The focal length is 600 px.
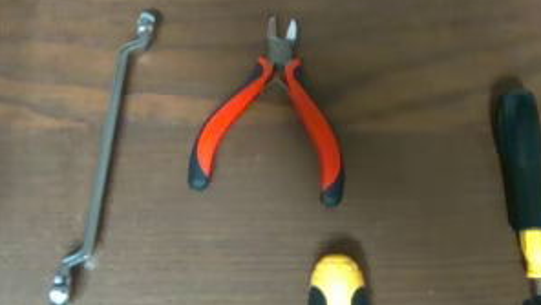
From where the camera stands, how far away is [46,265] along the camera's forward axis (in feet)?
0.990

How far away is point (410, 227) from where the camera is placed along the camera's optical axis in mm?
321

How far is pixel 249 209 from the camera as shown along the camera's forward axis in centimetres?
31.7

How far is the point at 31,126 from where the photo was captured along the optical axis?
318mm

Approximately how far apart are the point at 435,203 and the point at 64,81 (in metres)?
0.215

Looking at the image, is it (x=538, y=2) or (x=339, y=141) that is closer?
(x=339, y=141)

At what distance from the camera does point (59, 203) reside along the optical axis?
0.310 m

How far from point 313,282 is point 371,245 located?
44 millimetres

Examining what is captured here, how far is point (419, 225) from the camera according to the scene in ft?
1.057

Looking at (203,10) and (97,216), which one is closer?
(97,216)

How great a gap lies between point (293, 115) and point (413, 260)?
0.099 m

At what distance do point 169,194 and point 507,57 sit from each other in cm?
20.8

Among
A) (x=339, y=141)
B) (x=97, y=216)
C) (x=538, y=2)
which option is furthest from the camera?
(x=538, y=2)

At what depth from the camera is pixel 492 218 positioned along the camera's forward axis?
1.069 ft

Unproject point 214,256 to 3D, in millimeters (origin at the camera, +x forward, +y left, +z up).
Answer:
(310, 30, -54)

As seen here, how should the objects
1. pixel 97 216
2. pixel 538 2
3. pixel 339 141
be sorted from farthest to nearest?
pixel 538 2 > pixel 339 141 > pixel 97 216

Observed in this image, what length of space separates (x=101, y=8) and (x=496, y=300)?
0.881ft

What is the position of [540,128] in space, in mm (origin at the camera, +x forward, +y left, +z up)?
(324, -142, 13)

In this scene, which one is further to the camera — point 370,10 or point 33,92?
point 370,10

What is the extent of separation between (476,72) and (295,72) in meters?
0.104

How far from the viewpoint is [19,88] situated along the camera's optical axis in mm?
323

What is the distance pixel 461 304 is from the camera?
1.029 feet

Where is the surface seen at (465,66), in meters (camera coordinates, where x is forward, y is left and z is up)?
(0.346, -0.110, 0.049)
